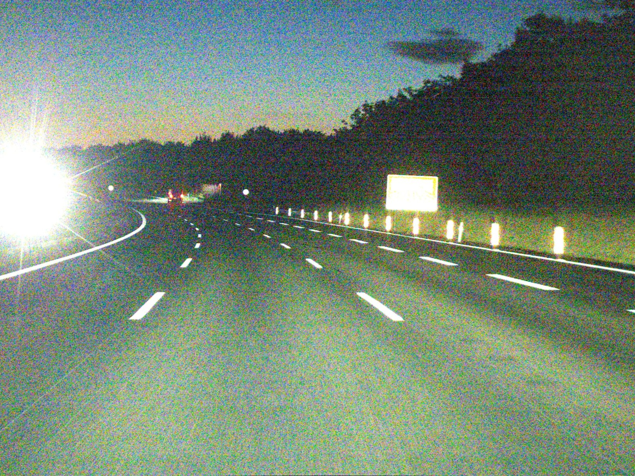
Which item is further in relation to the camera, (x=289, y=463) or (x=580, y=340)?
(x=580, y=340)

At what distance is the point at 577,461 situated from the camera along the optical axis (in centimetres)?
837

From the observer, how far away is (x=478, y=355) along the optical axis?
14.6 metres

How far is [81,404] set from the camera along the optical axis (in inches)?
427

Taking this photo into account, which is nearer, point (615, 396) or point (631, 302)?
point (615, 396)

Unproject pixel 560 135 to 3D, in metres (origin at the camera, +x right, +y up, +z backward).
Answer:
(13.37, 5.62, -74.75)

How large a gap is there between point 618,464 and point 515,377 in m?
4.41

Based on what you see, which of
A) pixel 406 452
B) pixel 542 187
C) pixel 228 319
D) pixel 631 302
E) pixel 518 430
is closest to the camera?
pixel 406 452

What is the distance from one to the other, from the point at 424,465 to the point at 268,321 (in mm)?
10678

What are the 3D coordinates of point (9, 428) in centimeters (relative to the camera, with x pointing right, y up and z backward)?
(-217, -133, -956)

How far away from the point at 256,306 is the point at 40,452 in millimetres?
13117

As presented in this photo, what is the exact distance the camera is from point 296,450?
879 centimetres

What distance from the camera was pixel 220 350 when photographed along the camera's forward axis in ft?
48.9

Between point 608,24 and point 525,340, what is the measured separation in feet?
190

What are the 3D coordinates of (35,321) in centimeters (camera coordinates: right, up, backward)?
(-385, -113, -1857)

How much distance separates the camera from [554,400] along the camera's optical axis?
36.9 ft

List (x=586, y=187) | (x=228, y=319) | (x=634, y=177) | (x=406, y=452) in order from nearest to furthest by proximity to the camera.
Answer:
(x=406, y=452) → (x=228, y=319) → (x=634, y=177) → (x=586, y=187)

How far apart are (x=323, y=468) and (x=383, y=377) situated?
4585 mm

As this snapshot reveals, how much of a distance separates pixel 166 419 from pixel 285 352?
485 cm

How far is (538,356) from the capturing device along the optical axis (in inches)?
573

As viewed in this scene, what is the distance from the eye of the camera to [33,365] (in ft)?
44.0

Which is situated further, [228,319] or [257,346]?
[228,319]

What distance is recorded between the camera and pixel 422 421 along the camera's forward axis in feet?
32.9
